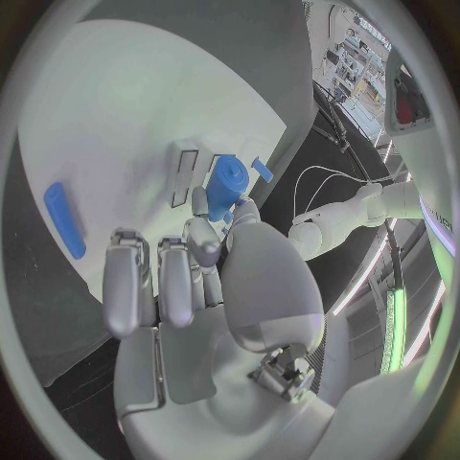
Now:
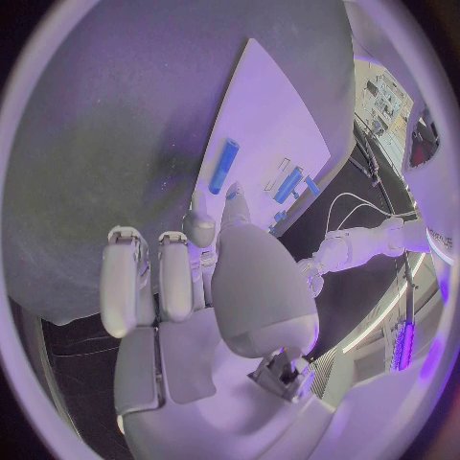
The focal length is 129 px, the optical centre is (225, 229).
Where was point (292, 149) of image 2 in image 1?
[207, 130]
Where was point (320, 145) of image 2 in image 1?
[264, 113]
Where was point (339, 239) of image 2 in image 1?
[310, 223]
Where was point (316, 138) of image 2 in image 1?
[254, 103]
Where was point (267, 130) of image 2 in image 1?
[122, 123]
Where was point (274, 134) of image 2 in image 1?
[143, 121]
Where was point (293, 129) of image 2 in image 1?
[190, 97]
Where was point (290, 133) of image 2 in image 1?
[186, 105]
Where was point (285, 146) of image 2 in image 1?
[184, 130]
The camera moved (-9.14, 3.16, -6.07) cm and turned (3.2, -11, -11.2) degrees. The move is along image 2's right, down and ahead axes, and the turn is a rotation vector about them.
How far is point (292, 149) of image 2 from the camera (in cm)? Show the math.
Same point in image 1: (207, 130)
Lens distortion: too large to triangulate
Estimated depth ≈ 18.0 cm
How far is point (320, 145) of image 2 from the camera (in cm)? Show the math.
Same point in image 1: (264, 113)
Lens distortion: too large to triangulate
Estimated depth ≈ 21.4 cm
